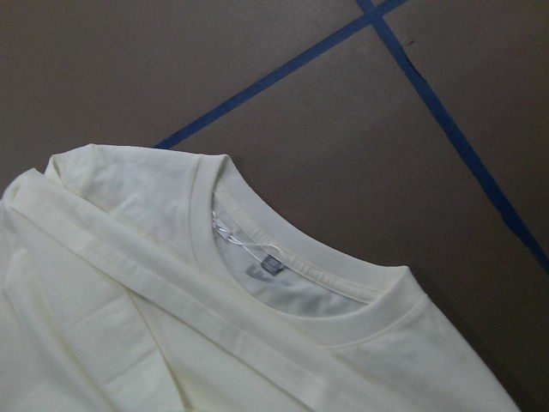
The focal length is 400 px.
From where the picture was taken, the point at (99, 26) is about 38.9 cm away.
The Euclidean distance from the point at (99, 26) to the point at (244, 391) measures 36.0 cm.
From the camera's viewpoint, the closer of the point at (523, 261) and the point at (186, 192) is the point at (523, 261).
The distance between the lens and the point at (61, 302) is 32.9 cm.
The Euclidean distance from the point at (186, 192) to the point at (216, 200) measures 2.8 cm.
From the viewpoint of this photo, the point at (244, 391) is 28.7 cm away.
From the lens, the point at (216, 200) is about 32.0 cm away.
